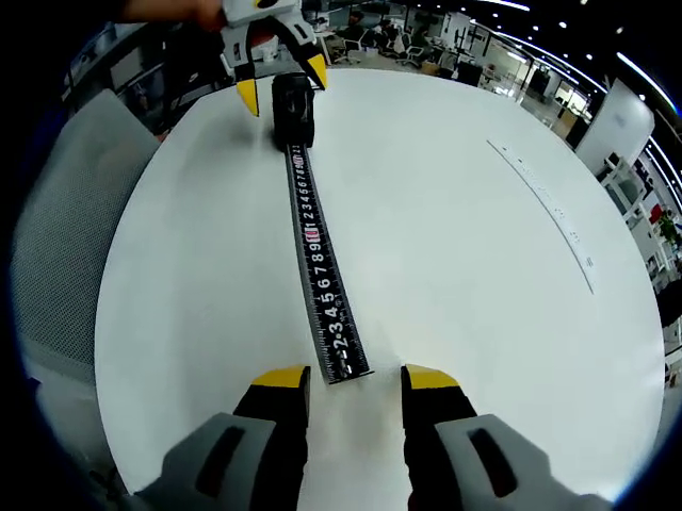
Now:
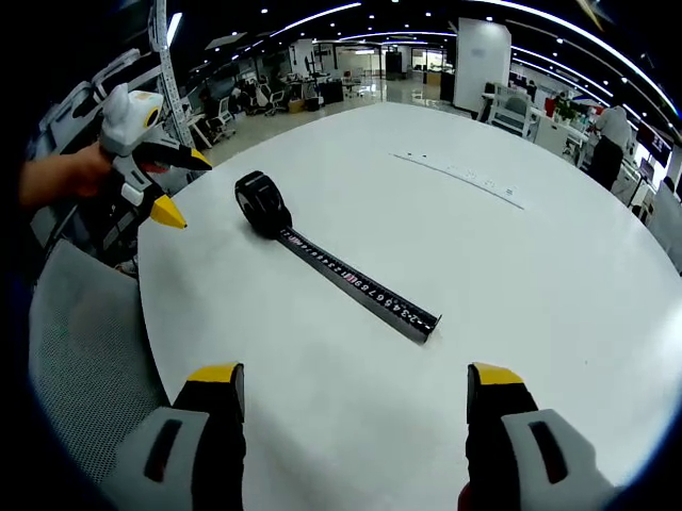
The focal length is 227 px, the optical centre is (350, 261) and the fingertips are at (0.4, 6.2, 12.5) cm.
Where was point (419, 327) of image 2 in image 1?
[336, 363]
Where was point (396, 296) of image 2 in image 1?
[344, 297]
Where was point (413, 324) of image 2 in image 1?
[331, 353]
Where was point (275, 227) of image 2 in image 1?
[289, 139]
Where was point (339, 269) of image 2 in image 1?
[310, 217]
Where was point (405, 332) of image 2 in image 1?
[318, 356]
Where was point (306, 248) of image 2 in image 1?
[300, 174]
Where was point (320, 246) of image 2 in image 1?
[317, 182]
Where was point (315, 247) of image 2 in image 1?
[311, 179]
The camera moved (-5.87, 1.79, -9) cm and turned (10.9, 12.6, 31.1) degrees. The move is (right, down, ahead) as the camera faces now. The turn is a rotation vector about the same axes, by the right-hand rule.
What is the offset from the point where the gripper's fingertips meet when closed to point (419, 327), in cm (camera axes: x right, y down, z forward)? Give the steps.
Match in image 1: (336, 363)
Lens distortion: small
Without the rotation = (336, 363) rotated by (-10.9, -12.6, -31.1) degrees = (358, 425)
Disparity in y = 425 - 327 = 98 px
Pixels from centre = 425 - 261 = 164 px
Depth = (focal length * move down - pixels from centre * move ahead) / disparity = (227 * 1.79 - 164 * (-9)) / 98 = (406.33 - (-1476)) / 98 = 1882.33 / 98 = 19.2 cm
Right of the camera: about 6.3 cm
Down from the camera: about 6.0 cm
From the fingertips = (right, down, depth) - fingertips = (6.3, 6.0, 19.2) - (0.4, 6.2, 12.5) = (5.9, -0.2, 6.7) cm
Between the fingers? no
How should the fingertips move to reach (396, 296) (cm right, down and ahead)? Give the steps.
Match in image 1: (344, 297)
Lens distortion: small
Without the rotation = (344, 297) rotated by (-10.9, -12.6, -31.1) degrees = (327, 354)
Disparity in x = 327 - 396 = -69 px
Pixels from centre = 327 - 350 = -23 px
Depth = (focal length * move right - pixels from centre * move ahead) / disparity = (227 * (-5.87) - (-23) * (-9)) / (-69) = (-1332.49 - 207) / (-69) = -1539.49 / (-69) = 22.3 cm
Right of the camera: about 4.7 cm
Down from the camera: about 3.5 cm
From the fingertips = (right, down, depth) - fingertips = (4.7, 3.5, 22.3) - (0.4, 6.2, 12.5) = (4.3, -2.7, 9.8) cm
Between the fingers? no
